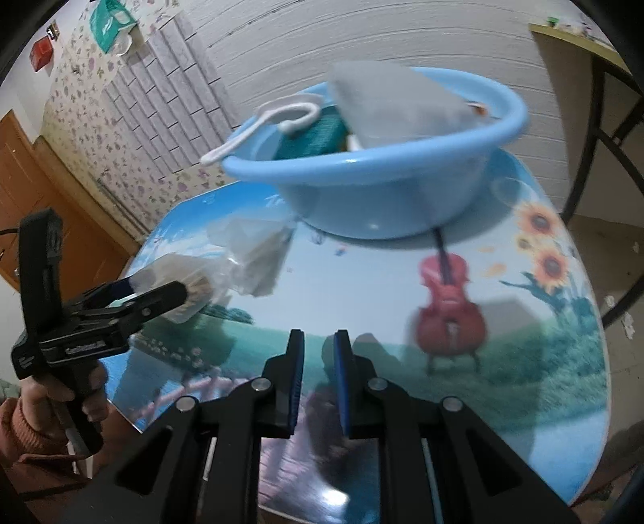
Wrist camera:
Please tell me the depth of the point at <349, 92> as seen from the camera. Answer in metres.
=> approx. 0.10 m
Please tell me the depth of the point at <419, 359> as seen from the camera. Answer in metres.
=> approx. 0.12 m
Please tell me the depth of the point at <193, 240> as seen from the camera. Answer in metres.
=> approx. 0.29 m
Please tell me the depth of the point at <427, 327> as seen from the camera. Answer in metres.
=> approx. 0.13 m
